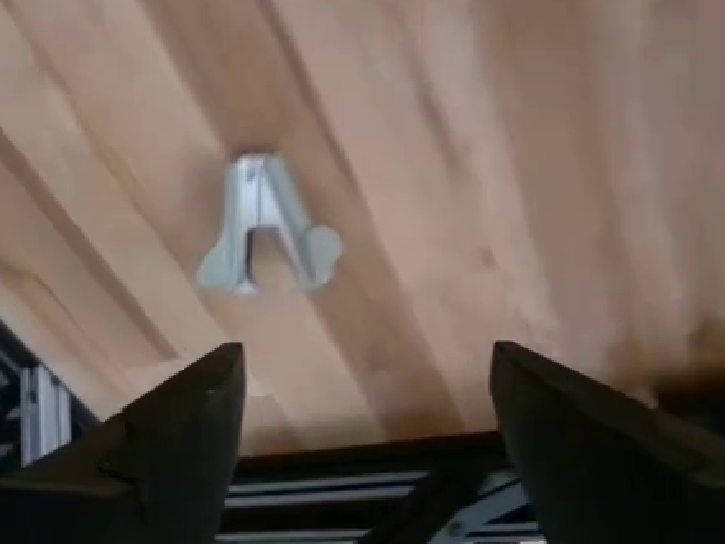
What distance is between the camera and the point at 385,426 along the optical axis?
0.966ft

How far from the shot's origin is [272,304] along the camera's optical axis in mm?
250

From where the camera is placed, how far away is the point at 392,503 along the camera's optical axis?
1.003 ft

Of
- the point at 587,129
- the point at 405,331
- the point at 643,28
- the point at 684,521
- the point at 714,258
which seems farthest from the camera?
the point at 405,331

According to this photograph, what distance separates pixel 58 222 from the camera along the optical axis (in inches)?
9.32

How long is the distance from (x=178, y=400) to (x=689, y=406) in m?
0.247

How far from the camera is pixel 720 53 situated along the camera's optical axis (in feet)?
0.535

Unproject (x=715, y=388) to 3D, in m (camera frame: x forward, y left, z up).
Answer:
(0.245, -0.155, -0.052)

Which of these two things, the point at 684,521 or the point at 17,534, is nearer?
the point at 17,534

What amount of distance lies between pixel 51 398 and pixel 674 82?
1.157ft

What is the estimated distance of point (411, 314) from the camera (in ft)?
0.794

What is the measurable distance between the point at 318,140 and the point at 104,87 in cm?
8.4

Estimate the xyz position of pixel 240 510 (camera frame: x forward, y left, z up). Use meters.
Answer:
(0.347, 0.081, -0.158)

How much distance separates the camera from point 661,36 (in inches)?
6.38

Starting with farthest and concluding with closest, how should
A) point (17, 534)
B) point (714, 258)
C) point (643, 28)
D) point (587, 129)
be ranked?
point (714, 258) → point (587, 129) → point (643, 28) → point (17, 534)

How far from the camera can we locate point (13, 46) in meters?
0.187

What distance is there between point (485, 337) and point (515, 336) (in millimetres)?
13

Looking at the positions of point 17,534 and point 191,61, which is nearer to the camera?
point 17,534

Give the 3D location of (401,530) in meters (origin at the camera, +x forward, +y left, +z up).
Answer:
(0.254, -0.018, -0.123)

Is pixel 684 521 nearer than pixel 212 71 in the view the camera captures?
Yes

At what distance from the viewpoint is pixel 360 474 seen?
11.83 inches

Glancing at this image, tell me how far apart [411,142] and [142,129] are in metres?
0.104

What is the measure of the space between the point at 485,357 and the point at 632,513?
7.29 inches
